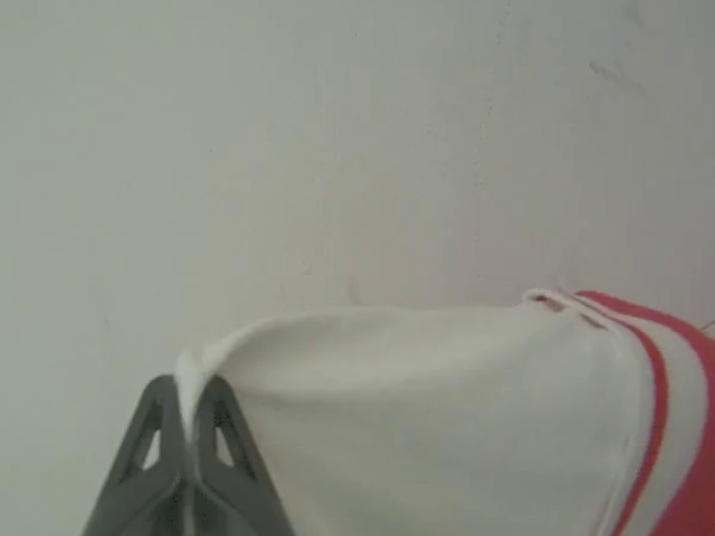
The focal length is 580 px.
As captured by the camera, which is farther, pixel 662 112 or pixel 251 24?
pixel 662 112

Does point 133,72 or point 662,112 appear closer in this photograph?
point 133,72

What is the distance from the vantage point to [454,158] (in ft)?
0.87

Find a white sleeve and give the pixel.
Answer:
[423, 487]

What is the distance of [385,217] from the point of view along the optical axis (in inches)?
10.45

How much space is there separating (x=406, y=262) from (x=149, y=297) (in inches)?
4.53

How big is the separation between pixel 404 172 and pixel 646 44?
0.352 ft

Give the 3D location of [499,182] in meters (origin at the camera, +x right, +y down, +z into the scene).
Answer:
(0.058, -0.036, 0.274)

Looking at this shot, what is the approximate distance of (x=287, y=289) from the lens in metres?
0.26

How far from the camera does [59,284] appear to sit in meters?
0.24

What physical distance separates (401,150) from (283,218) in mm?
56

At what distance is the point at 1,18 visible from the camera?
8.04 inches

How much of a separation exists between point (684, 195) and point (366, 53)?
0.511 feet

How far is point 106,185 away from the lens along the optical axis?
23.0 cm

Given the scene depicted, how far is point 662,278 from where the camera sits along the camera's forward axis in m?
0.31

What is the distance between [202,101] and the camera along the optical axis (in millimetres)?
232

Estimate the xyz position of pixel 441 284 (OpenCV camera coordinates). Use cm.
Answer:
(3.6, 0.8, 28.1)
